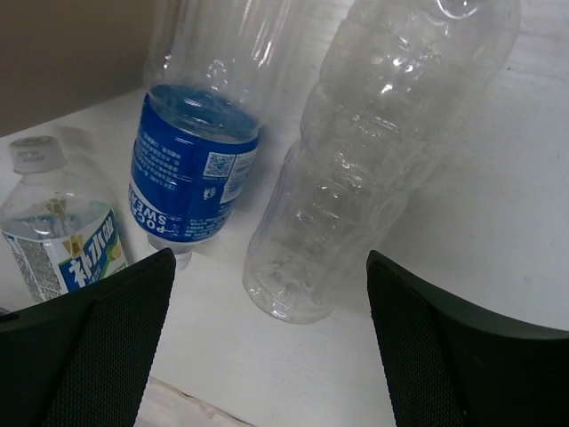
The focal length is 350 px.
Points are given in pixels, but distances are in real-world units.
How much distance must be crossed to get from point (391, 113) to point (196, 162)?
10.3 cm

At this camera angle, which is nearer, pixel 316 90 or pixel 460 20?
pixel 460 20

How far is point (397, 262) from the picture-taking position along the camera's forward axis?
0.222 meters

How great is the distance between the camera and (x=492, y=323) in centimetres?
7.4

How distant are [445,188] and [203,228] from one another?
0.136m

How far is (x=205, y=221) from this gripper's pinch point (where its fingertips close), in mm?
59

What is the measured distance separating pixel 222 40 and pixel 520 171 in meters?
0.172

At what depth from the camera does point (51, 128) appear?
0.882 ft

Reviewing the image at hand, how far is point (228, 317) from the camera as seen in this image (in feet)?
1.000

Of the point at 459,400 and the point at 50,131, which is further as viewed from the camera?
the point at 50,131

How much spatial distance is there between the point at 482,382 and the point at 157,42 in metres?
0.218

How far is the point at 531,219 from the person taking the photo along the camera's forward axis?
0.598 feet

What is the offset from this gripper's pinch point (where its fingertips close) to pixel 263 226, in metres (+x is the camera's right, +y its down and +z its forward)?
(-0.009, -0.011, 0.095)

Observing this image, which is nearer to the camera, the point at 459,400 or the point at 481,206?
the point at 459,400

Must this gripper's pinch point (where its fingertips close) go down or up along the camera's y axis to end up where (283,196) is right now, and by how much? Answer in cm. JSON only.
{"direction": "up", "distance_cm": 3.1}

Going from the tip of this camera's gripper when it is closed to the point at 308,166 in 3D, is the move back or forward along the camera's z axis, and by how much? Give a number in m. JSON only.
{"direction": "forward", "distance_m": 0.062}

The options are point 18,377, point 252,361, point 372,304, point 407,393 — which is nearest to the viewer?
point 18,377

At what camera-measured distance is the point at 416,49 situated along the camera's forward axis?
16.4 cm

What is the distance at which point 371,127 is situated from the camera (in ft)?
0.617

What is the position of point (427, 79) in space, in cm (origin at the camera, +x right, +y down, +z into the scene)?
(6.9, -6.8, 16.8)

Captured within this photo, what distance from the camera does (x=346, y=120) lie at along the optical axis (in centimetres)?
19.1

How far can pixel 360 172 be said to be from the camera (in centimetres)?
20.2

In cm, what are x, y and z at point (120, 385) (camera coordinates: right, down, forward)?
(-4.8, 4.9, 10.1)

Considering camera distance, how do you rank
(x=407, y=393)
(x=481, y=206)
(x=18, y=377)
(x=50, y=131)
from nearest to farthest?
(x=18, y=377), (x=407, y=393), (x=481, y=206), (x=50, y=131)

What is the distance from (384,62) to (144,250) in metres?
0.238

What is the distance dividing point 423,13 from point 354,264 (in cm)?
14.7

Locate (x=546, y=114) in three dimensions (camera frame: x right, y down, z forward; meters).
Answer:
(0.121, -0.048, 0.159)
